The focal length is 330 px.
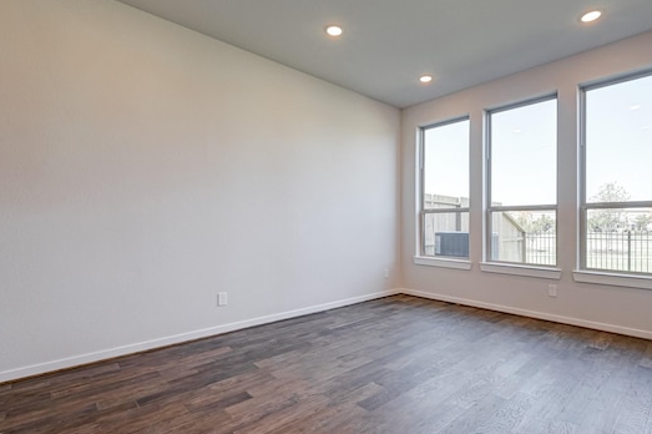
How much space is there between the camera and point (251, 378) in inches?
95.8

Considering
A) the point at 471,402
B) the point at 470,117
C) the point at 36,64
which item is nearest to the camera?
the point at 471,402

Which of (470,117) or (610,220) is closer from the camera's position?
(610,220)

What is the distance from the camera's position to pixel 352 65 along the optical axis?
12.8ft

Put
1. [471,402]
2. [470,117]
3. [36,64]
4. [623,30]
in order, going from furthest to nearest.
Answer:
[470,117] → [623,30] → [36,64] → [471,402]

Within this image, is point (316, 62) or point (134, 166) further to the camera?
point (316, 62)

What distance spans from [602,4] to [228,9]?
3.15 metres

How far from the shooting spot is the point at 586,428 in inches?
69.1

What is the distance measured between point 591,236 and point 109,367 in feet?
15.6

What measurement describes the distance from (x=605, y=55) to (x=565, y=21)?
82 cm

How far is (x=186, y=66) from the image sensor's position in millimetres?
3241

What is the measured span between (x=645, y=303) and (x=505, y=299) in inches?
51.9

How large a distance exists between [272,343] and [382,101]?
12.4ft

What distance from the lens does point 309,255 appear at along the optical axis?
4173 millimetres

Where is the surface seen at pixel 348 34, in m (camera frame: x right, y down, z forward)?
(0.23, -1.78, 3.26)

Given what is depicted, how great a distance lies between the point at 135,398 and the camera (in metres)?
2.20

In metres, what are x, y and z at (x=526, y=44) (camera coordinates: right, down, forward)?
(2.07, -1.77, 3.33)

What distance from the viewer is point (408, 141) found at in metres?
5.30

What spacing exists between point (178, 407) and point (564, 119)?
4495mm

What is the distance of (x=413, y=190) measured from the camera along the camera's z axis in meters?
5.21

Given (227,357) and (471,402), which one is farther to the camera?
(227,357)

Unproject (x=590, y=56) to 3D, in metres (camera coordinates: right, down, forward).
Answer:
(2.82, -1.70, 3.42)

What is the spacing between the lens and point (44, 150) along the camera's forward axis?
2.60m
